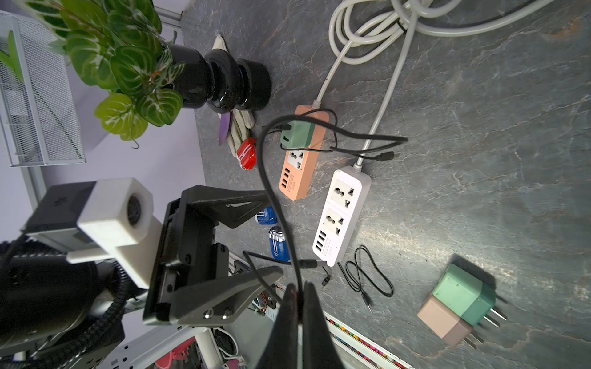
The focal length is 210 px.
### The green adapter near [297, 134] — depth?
roughly 30.2 cm

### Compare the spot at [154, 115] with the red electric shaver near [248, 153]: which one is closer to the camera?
the spot at [154, 115]

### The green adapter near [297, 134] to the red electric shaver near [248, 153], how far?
roughly 19.5 cm

